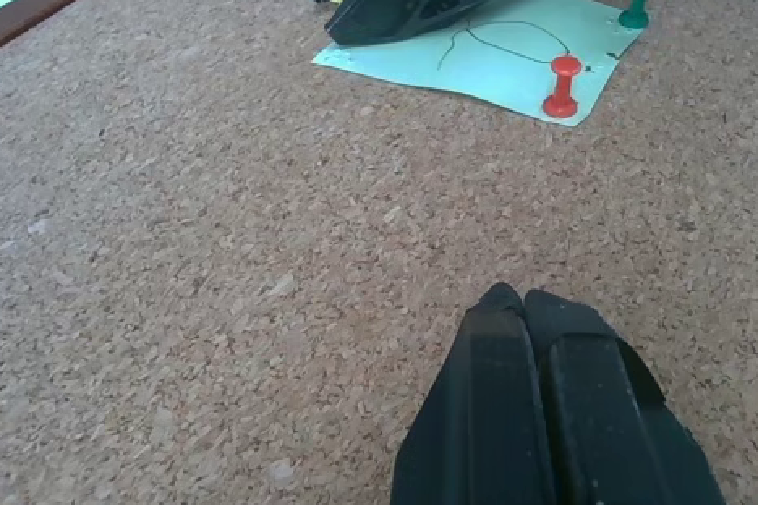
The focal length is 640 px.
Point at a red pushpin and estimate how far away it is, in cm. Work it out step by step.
Pixel: (559, 107)
Endpoints: (558, 117), (566, 55)
Size in pixels = sqrt((566 - 558)**2 + (117 - 55)**2) = 63 px
Physical size ~ 1.4 cm
Depth = focal length * physical size / size in pixels = 640 * 1.4 / 63 = 14.2 cm
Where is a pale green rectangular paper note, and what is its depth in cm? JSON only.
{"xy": [498, 63], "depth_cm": 15.4}
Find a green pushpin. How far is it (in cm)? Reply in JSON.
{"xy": [635, 18], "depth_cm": 16.1}
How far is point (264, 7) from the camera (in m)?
0.188
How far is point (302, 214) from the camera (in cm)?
12.9
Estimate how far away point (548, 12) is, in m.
0.167
